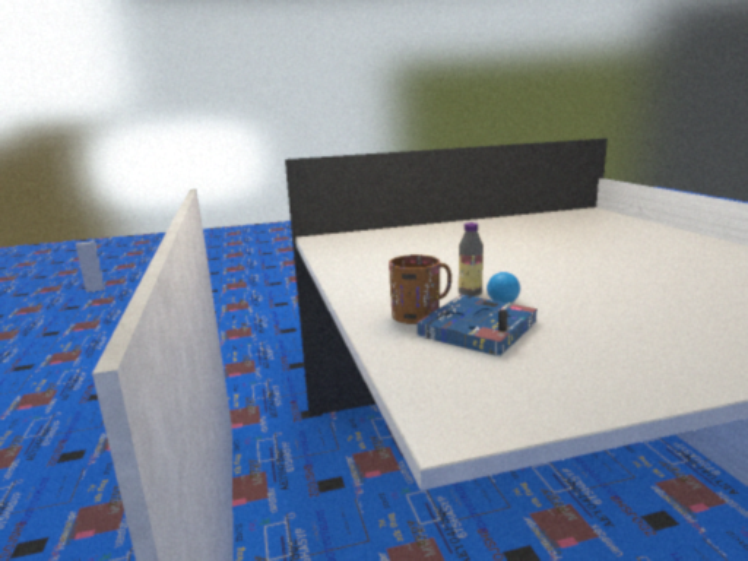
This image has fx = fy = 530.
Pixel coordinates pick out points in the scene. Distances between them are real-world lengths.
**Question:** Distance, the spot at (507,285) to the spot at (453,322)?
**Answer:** 0.172 m

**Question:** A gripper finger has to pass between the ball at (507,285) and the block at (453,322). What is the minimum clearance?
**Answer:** 0.025 m

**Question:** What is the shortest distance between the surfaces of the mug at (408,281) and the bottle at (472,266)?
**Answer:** 0.066 m

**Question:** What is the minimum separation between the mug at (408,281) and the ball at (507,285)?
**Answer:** 0.072 m

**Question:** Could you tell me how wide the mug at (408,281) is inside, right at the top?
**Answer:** 0.089 m

